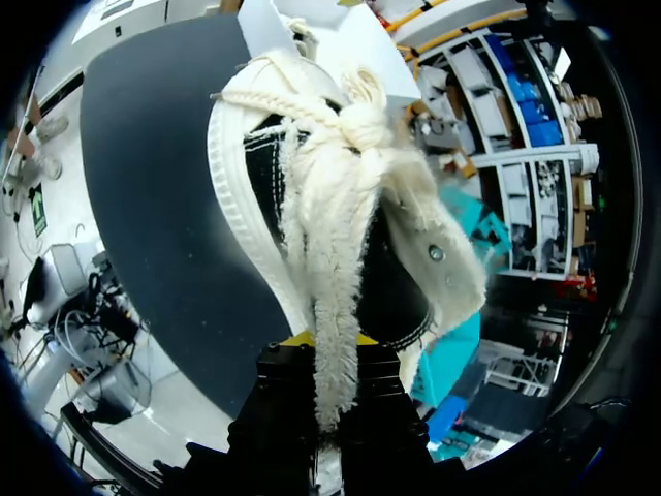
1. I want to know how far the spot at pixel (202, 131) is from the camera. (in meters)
Roughly 0.280 meters.
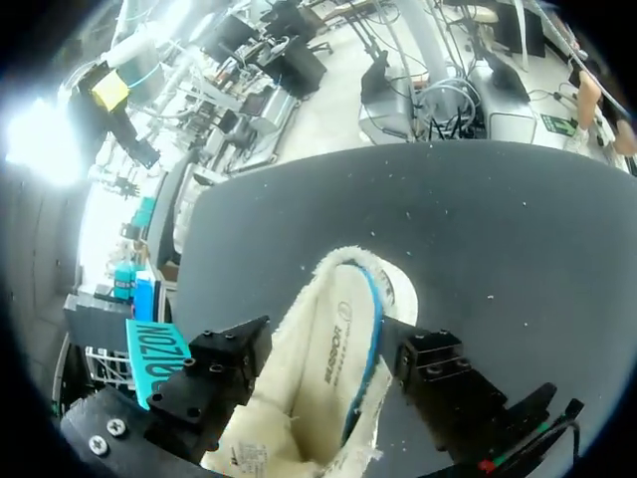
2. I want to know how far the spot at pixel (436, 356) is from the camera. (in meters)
Roughly 0.067 meters.
